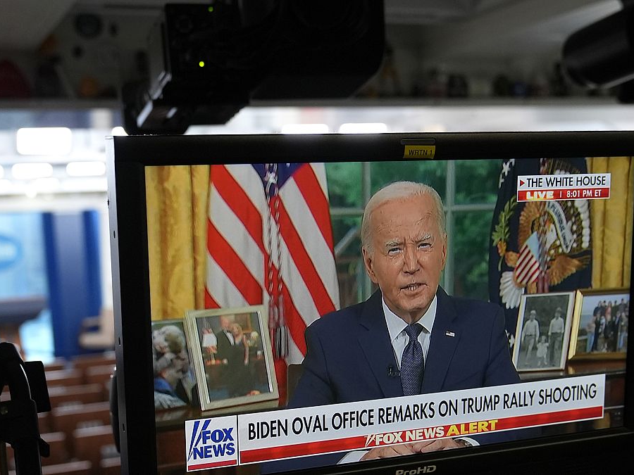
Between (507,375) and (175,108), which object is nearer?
(507,375)

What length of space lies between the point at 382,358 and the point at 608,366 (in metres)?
0.39

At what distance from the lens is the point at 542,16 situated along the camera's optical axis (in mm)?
3347

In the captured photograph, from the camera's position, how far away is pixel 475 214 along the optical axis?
3.58 ft

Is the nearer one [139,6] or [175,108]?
[175,108]

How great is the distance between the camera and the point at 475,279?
1.10 metres

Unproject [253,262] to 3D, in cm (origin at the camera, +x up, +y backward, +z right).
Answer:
(-3, -101, -9)

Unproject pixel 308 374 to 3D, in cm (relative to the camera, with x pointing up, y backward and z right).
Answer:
(-19, -104, -1)

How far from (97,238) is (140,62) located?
7.42m

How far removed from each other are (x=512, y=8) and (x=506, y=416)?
112 inches

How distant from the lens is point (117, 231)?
94 centimetres

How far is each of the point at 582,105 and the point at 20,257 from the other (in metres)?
8.61

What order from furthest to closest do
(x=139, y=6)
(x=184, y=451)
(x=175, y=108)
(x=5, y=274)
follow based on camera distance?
(x=5, y=274) → (x=139, y=6) → (x=175, y=108) → (x=184, y=451)

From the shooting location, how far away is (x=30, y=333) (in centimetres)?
1071

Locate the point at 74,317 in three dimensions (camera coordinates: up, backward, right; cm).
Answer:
(-112, -1044, -342)

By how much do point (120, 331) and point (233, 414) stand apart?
0.63 feet

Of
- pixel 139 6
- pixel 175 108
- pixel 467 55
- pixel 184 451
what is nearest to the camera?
pixel 184 451

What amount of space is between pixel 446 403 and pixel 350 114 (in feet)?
10.2

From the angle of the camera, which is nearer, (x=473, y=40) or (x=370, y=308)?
(x=370, y=308)

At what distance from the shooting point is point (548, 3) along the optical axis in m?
3.28

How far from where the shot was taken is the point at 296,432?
104 centimetres

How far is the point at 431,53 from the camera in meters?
4.19

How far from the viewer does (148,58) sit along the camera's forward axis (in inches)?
82.9
